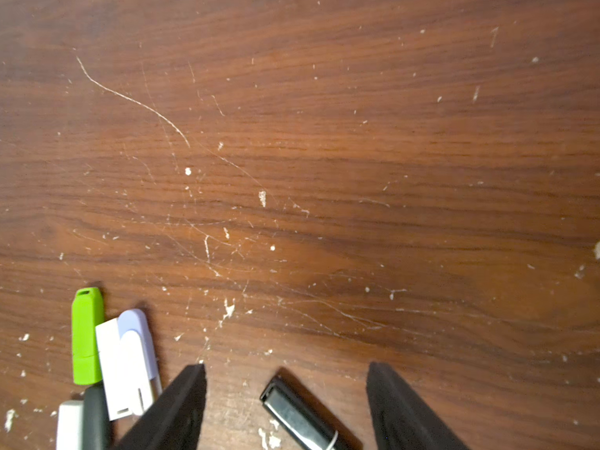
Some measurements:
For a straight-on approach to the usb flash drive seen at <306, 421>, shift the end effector 0.012 m right and 0.056 m down.
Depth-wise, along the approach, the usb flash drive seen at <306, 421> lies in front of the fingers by 0.019 m.
